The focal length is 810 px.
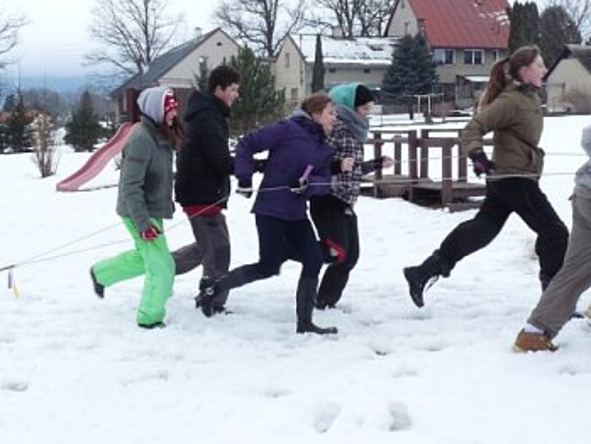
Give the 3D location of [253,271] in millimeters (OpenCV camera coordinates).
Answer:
(-301, 353, 5789)

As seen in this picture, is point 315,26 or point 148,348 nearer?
point 148,348

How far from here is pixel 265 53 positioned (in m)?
68.6

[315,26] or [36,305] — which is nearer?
[36,305]

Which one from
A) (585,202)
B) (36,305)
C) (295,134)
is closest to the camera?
(585,202)

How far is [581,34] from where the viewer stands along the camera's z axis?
73.2 meters

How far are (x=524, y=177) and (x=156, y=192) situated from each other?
258cm

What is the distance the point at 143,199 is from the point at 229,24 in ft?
213

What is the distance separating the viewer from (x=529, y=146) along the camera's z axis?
5.53m

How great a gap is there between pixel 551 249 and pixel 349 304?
1631mm

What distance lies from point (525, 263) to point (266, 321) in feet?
10.2

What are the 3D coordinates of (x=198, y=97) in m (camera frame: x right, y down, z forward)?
(-0.68, -0.88, 5.66)

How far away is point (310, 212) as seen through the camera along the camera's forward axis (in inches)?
233

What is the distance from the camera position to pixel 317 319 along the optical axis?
19.7 ft

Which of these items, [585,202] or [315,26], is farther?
[315,26]

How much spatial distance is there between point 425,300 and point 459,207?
5434 mm

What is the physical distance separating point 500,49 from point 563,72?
17.6m

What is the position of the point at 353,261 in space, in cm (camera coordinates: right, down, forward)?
(43, 30, 610)

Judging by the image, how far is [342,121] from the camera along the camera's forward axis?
231 inches

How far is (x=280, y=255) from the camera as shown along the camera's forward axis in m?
5.66

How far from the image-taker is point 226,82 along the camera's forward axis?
5791mm

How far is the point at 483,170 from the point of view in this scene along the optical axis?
523 centimetres

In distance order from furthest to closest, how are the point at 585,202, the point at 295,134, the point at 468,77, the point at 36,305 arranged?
1. the point at 468,77
2. the point at 36,305
3. the point at 295,134
4. the point at 585,202
